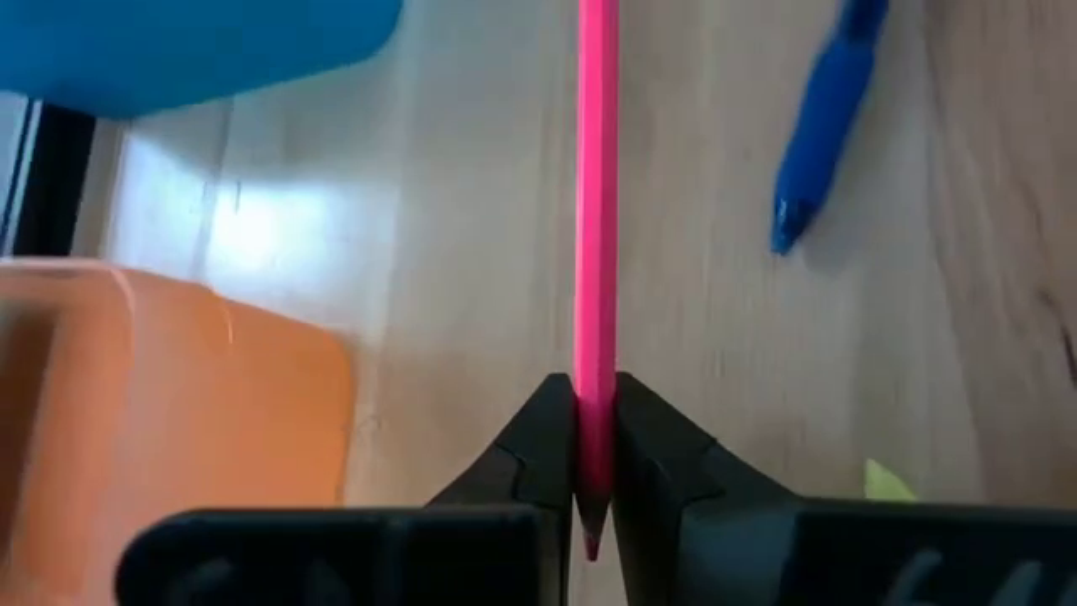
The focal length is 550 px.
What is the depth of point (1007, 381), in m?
0.100
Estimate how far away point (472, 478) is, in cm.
6.4
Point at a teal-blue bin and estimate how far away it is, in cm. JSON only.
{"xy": [185, 41], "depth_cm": 17.4}
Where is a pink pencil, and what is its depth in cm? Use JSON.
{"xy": [596, 201], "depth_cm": 9.3}
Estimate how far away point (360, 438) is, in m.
0.160
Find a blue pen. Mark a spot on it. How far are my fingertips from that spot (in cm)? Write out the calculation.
Where the fingertips would meet: at (592, 403), depth ≈ 11.0 cm
Blue pen: at (827, 116), depth ≈ 11.7 cm
Ahead = object depth - fingertip depth = 11.7 - 11.0 = 0.7 cm
Right of the fingertips ≈ 5.2 cm
Down from the fingertips ≈ -6.0 cm
Total distance = √(ahead² + right² + down²) = √(0.7² + 5.2² + (-6.0)²) = 8.0 cm
